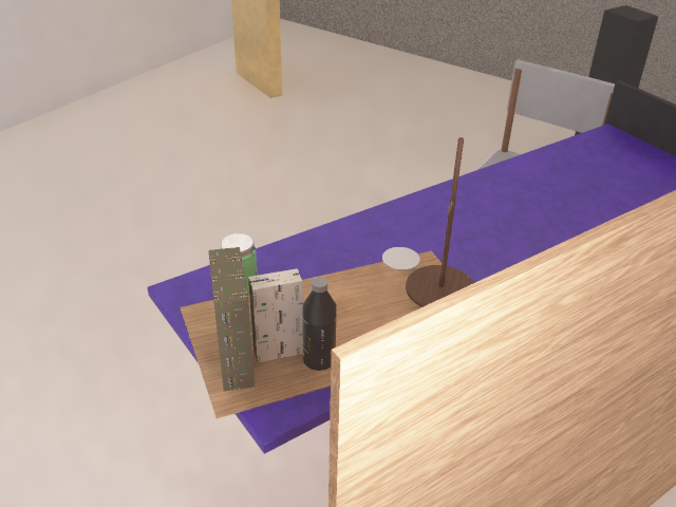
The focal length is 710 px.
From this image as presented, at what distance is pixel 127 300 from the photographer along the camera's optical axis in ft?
9.38

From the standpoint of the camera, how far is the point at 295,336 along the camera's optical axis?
1.38 metres

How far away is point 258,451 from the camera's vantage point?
227.7cm

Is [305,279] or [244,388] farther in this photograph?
[305,279]

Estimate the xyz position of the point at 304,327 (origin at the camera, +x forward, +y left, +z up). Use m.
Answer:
(1.331, 0.062, -0.138)

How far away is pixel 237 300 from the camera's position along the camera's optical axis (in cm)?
121.1

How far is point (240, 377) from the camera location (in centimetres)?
131.8

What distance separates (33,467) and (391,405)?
167.5 cm

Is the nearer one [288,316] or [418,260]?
[288,316]

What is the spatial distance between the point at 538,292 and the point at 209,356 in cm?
67.3

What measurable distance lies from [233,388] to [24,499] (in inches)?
46.31

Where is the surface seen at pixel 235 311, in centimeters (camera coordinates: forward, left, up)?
(122.2, 17.4, -9.8)

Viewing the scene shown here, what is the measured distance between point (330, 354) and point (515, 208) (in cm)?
76.4

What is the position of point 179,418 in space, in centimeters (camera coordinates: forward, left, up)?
(238.1, 52.2, -54.4)

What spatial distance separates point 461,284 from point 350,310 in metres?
0.26

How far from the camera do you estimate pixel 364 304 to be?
1535mm

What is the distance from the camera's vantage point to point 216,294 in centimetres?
122.3

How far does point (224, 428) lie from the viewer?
2351mm

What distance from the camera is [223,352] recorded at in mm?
1272

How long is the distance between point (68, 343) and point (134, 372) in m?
0.30
